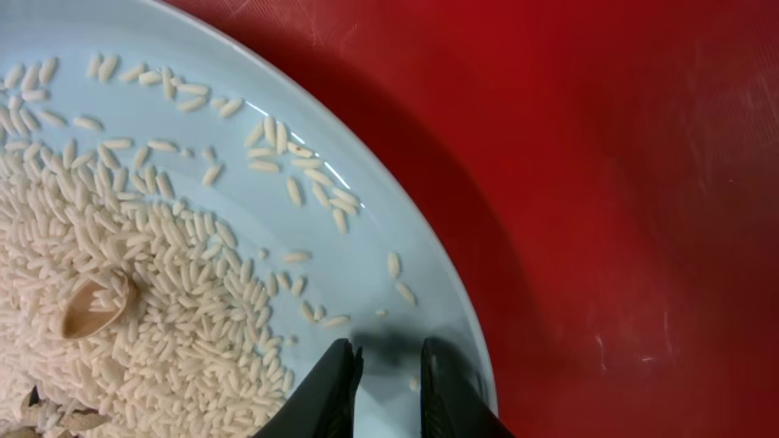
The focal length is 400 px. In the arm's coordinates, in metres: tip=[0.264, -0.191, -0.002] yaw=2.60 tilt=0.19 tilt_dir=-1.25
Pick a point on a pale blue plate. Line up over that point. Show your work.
Pale blue plate: at (71, 29)
Going straight down, the gripper lands at: (387, 358)
Gap right in the image ≈ -0.067 m
Gap up in the image ≈ 0.073 m
Image right, in the arm's axes = (cos(yaw), sin(yaw)) = (cos(2.60), sin(2.60)) = (-0.857, 0.516)
Image up, in the arm's axes = (-sin(yaw), cos(yaw)) = (-0.516, -0.857)
Move = gap right · image right + gap up · image up = -0.067 · (-0.857, 0.516) + 0.073 · (-0.516, -0.857) = (0.020, -0.097) m
New position = tip + move = (0.264, -0.191) + (0.020, -0.097) = (0.284, -0.288) m
Distance to move = √(0.020² + (-0.097)²) = 0.099 m
Lined up before moving (within 0.02 m)? 0.099 ≥ 0.02, so no
